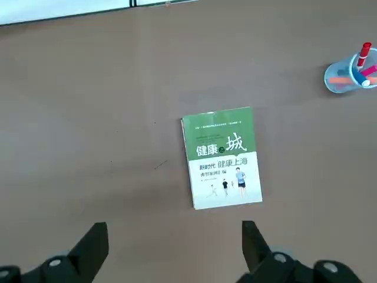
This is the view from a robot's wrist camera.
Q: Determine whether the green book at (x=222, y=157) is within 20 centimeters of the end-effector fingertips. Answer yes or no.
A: No
